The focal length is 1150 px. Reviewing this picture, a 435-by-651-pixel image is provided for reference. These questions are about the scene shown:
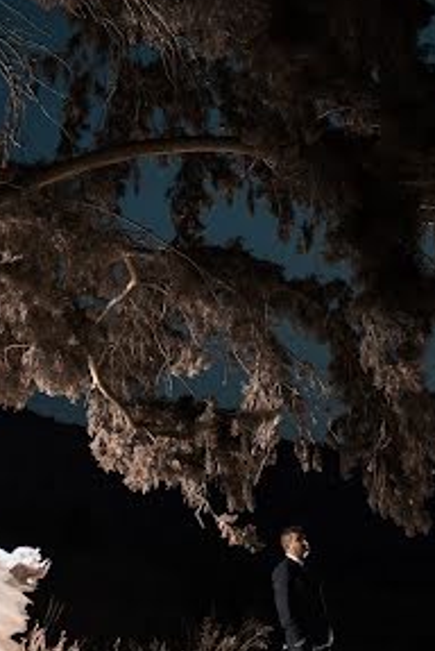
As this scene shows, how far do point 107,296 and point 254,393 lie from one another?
1.38 m

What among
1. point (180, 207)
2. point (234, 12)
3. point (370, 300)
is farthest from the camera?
point (180, 207)

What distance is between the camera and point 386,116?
5.96m

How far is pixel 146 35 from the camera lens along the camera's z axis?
8.02 meters

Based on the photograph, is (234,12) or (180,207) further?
(180,207)

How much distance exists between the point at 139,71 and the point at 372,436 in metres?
3.21

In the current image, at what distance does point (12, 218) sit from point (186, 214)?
54.1 inches

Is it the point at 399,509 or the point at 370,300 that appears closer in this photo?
the point at 370,300

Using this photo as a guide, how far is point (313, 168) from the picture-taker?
619cm

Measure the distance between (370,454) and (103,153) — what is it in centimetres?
259

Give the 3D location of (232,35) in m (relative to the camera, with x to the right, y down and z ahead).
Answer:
(0.10, -1.94, 7.61)

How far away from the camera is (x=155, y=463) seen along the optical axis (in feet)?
28.6

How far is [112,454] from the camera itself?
8842 millimetres

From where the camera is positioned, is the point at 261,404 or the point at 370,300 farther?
the point at 261,404

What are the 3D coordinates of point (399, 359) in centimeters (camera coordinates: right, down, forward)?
(108, 20, 705)

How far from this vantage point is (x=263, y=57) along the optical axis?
5.97 m

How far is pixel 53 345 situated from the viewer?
846 cm

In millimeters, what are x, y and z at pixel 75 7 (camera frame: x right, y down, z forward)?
(-1017, -2289, 8139)

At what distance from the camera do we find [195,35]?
25.8 ft

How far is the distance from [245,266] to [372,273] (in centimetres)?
223

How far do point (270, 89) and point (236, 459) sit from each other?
3090 mm

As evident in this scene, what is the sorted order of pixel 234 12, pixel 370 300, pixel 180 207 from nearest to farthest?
pixel 370 300 < pixel 234 12 < pixel 180 207

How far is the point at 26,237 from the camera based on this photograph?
809 centimetres
